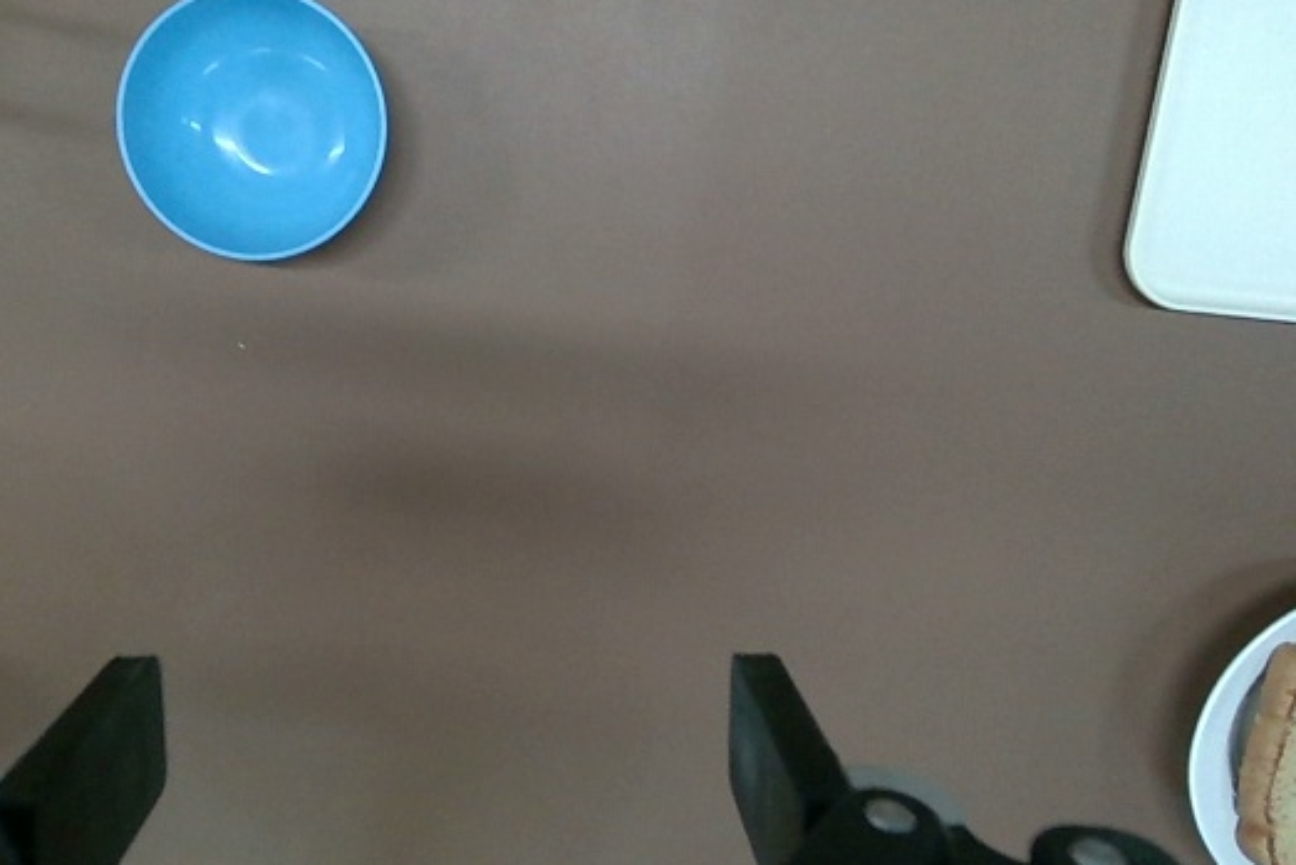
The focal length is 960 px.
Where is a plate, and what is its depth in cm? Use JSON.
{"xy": [1210, 772], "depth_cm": 53.8}
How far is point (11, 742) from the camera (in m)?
0.584
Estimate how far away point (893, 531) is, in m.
0.548
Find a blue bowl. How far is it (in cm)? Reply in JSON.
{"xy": [251, 107], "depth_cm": 50.9}
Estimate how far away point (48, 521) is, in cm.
56.0
